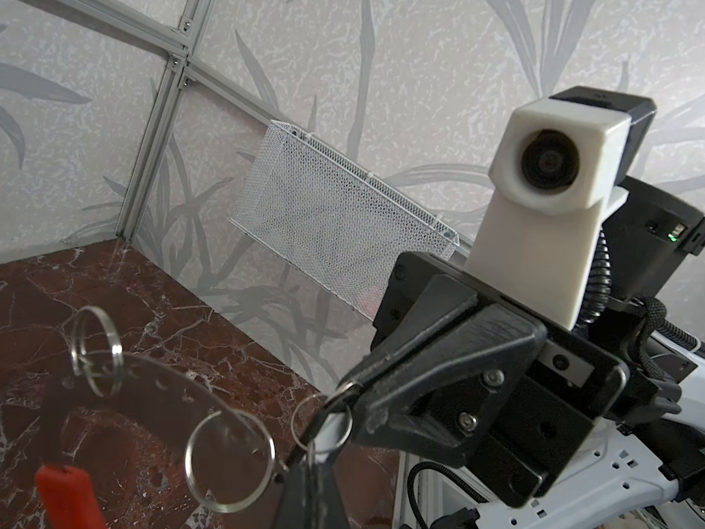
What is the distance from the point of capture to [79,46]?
51.2 centimetres

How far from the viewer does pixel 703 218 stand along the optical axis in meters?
0.212

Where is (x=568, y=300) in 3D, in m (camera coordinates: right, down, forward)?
(0.086, 0.014, 0.162)

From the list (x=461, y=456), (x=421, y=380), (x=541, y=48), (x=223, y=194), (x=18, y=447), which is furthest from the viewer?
(x=223, y=194)

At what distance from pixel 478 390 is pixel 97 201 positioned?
801 millimetres

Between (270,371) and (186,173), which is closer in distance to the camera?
(270,371)

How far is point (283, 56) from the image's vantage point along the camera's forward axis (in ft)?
2.186

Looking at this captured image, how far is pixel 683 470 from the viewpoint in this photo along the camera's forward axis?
39.0cm

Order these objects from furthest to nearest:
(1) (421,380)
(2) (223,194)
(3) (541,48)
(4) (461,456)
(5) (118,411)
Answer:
(2) (223,194)
(3) (541,48)
(5) (118,411)
(4) (461,456)
(1) (421,380)

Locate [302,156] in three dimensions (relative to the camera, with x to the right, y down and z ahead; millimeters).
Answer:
(-95, -182, 670)

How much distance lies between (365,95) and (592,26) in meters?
0.333

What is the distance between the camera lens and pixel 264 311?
30.80 inches

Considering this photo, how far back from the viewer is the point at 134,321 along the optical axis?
0.579 meters

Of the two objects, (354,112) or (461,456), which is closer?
(461,456)

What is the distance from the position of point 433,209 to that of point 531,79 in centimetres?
22.7

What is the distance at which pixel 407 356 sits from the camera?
13.3cm

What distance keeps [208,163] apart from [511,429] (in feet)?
2.381

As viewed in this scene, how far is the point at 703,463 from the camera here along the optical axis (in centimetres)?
38.4

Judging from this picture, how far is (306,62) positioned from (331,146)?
141mm

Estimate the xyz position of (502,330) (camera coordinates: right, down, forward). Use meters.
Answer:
(0.055, 0.023, 0.146)

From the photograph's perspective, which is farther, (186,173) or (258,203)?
(186,173)

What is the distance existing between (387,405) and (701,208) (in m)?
0.706

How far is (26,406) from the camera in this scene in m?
0.382
